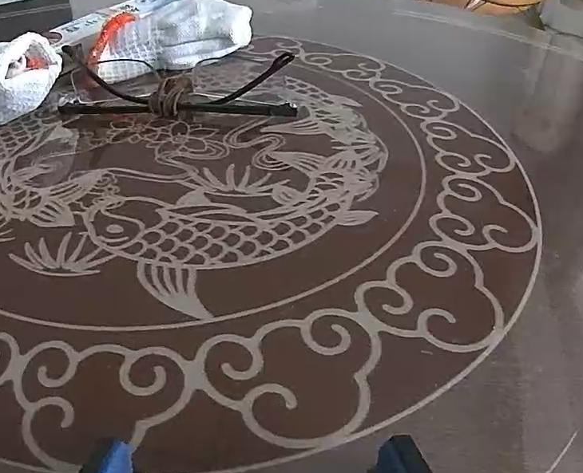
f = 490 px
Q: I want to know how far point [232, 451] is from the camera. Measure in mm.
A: Its depth is about 120 millimeters.
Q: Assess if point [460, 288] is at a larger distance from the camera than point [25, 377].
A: Yes.
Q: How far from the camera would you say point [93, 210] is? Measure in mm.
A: That's 192 millimeters.
